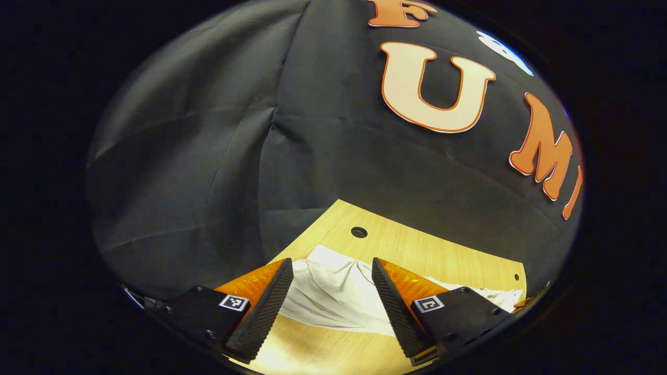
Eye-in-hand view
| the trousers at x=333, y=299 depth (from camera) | 0.279 metres |
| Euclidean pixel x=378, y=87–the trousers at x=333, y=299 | 0.601 metres |
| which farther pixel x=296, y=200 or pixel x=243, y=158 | pixel x=296, y=200 |
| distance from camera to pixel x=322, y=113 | 0.449 metres |
